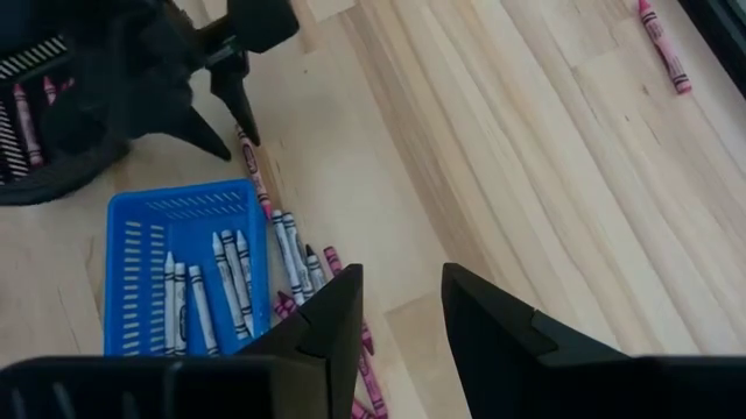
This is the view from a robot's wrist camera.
- In a top-bottom mirrored copy of this photo, which side shows the magenta crayon located at (x=25, y=114), right or left?
- Left.
- Putting the magenta crayon located at (x=25, y=114) and the pink-red crayon located at (x=677, y=75) in a lunchbox without changing their sideways order in the image, on which side does the pink-red crayon located at (x=677, y=75) end up: right or left?
- Right.
